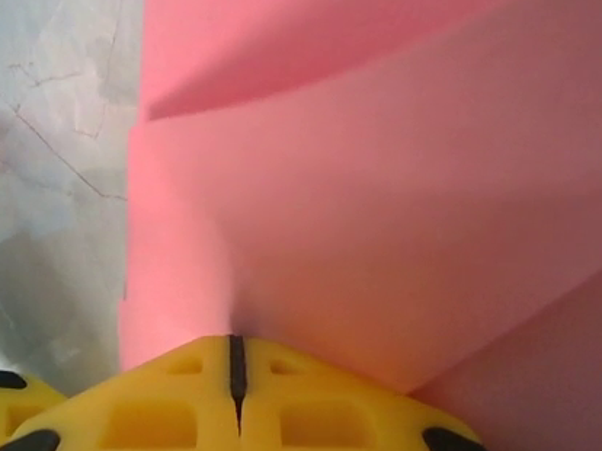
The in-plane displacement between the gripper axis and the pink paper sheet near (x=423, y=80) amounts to 2 centimeters right and 5 centimeters up.
